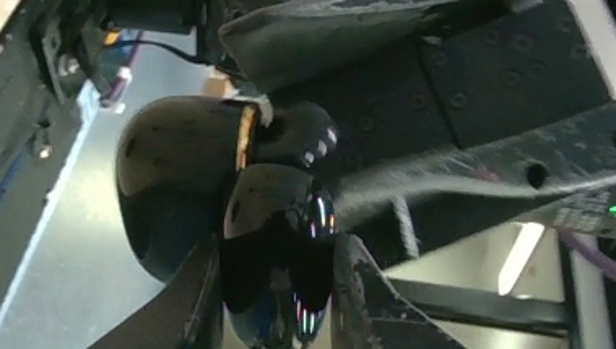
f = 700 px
Depth of point (13,106) from the viewer? In cm, please. Reply in plain English.
In camera coordinates, point (13,106) has a depth of 37.4 cm.
quick q: point (293,21) under 31 cm from the cam?
yes
Please determine whether point (117,265) is closer to the camera than point (8,99).
no
If I'm looking through this camera, how far away is point (252,312)? In cm, please. Reply in plain English.
The camera's distance to point (252,312) comes out to 13.4 cm.
Could you estimate how far point (597,328) is from the camera? In cm, please. Reply in plain English.
In this image, the depth of point (597,328) is roughly 453.3 cm.
In the actual world, point (104,203) is how far from point (597,328)? In cm, please. Reply in plain English.
The distance from point (104,203) to point (597,328) is 455.2 cm.
Need depth of point (104,203) from the camera. In cm, please. Reply in plain English.
In camera coordinates, point (104,203) has a depth of 55.2 cm.
